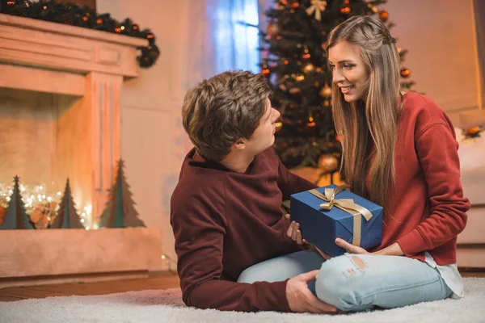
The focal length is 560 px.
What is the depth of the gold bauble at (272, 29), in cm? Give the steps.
Edges: (273, 21), (273, 37)
Actual size ≈ 12.3 cm
Apparent size = 37 - 21 = 16 px
Depth = focal length · actual size / apparent size = 560 · 12.3 / 16 = 430.5 cm
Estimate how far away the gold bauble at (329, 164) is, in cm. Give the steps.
Edges: (318, 163), (338, 163)
Actual size ≈ 14.7 cm
Apparent size = 338 - 318 = 20 px
Depth = focal length · actual size / apparent size = 560 · 14.7 / 20 = 411.6 cm
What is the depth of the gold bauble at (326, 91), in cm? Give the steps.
Edges: (330, 87), (322, 96)
Actual size ≈ 8.9 cm
Apparent size = √((330 - 322)² + (96 - 87)²) = 12 px
Depth = focal length · actual size / apparent size = 560 · 8.9 / 12 = 415.3 cm
